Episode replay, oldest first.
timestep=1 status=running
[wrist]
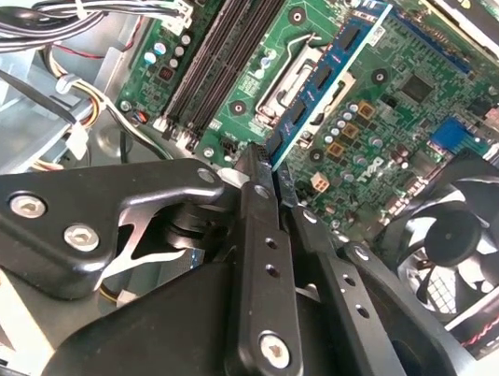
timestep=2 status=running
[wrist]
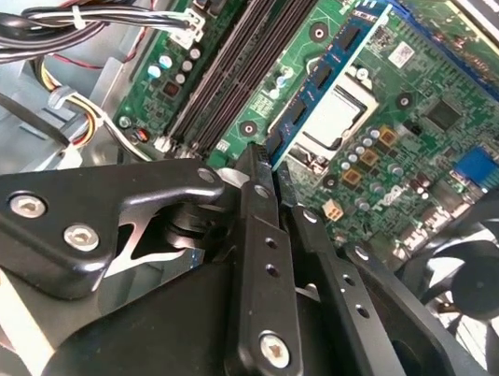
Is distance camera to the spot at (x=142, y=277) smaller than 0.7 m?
yep

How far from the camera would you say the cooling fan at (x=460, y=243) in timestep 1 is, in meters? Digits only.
0.216

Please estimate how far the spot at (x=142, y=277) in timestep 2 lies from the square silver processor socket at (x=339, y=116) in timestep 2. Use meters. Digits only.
0.207

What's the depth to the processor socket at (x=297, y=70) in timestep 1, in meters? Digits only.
0.263

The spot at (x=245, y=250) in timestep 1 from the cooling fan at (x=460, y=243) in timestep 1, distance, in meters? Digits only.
0.178

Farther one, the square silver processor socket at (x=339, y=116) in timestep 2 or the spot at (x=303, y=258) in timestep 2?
square silver processor socket at (x=339, y=116) in timestep 2

